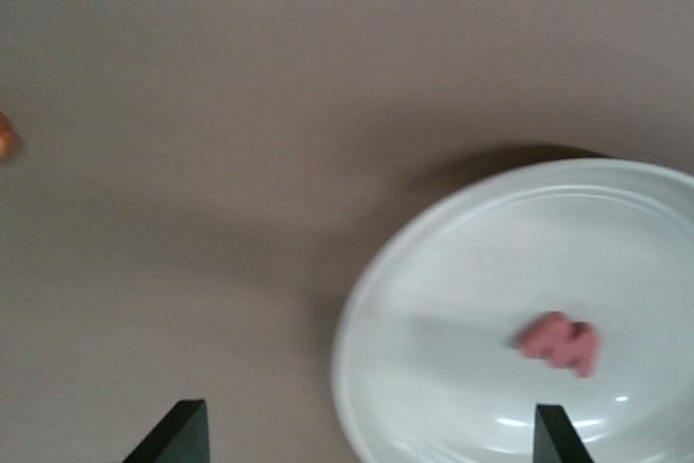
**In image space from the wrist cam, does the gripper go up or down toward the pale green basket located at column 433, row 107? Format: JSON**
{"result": null}

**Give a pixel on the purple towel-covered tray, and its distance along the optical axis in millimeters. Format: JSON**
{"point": null, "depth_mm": null}

**How should the TCP move, along its own three axes, to reach the beige plate located at column 423, row 443? (in millimeters) Format: JSON Use signs: + is right and up and forward.**
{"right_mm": 18, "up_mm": -66, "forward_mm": 103}

